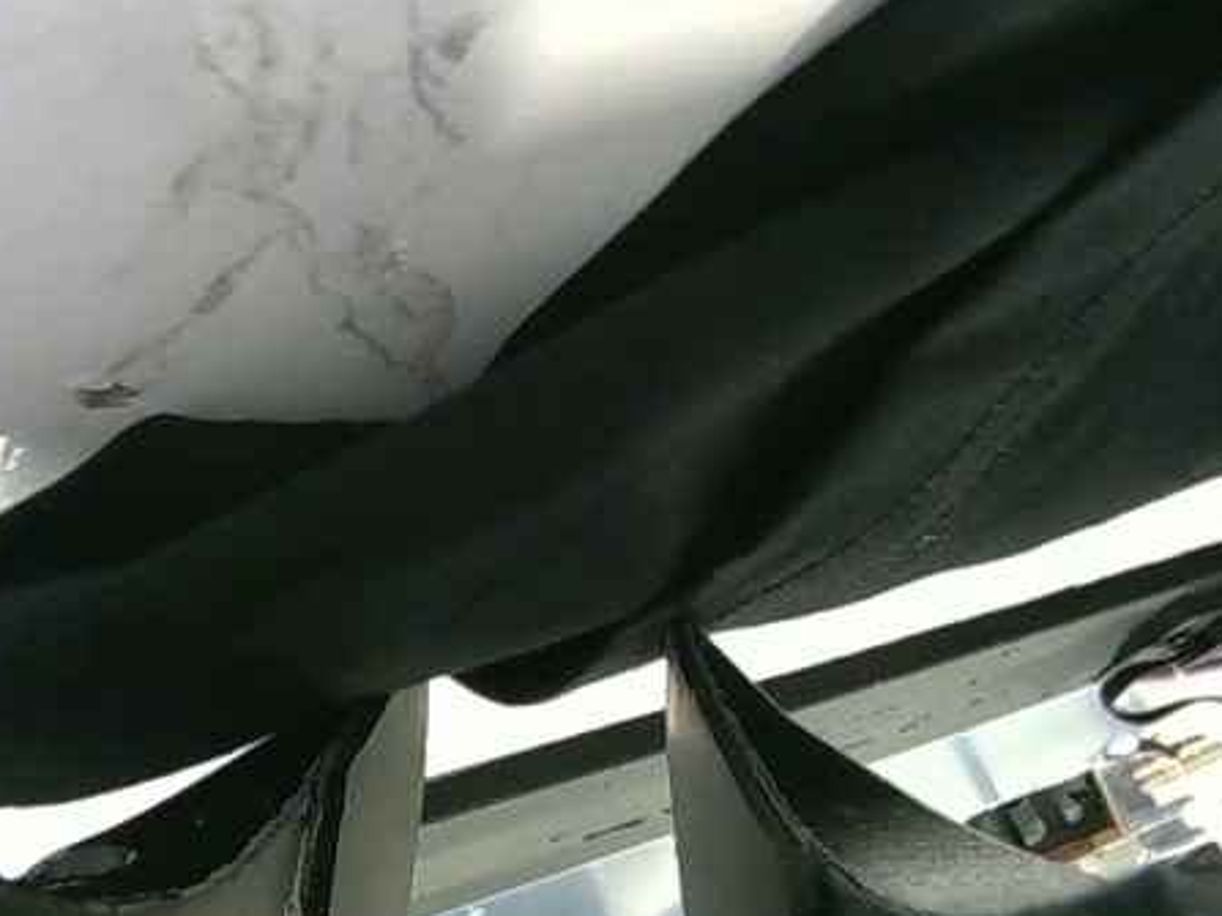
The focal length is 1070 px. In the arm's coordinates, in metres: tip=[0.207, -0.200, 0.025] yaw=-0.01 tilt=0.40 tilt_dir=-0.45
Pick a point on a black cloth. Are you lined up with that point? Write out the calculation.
Black cloth: at (1059, 252)
Where the gripper would land: (497, 541)
Error right in the image ~ 0.057 m
Error up in the image ~ 0.057 m
Image right, in the arm's axes = (cos(yaw), sin(yaw)) = (cos(-0.01), sin(-0.01)) = (1.000, -0.010)
Image up, in the arm's axes = (-sin(yaw), cos(yaw)) = (0.010, 1.000)
Move = error right * image right + error up * image up = 0.057 * (1.000, -0.010) + 0.057 * (0.010, 1.000) = (0.058, 0.056) m
New position = tip + move = (0.207, -0.200) + (0.058, 0.056) = (0.265, -0.144) m
Length of the move = sqrt(0.058**2 + 0.056**2) = 0.081 m
Lined up (within 0.02 m)? 0.081 >= 0.02, so no
